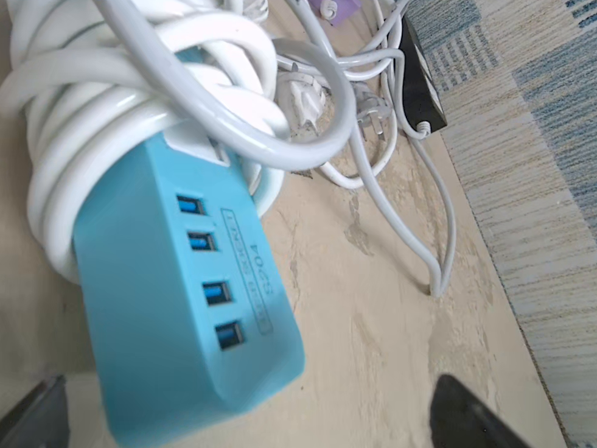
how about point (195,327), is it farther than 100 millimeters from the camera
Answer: no
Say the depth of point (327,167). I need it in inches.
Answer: 10.5 inches
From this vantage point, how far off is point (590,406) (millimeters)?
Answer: 541 millimeters
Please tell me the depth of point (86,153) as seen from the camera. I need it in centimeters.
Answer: 9.0 centimeters
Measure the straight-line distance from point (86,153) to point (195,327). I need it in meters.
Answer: 0.045 meters
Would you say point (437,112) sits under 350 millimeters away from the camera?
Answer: no
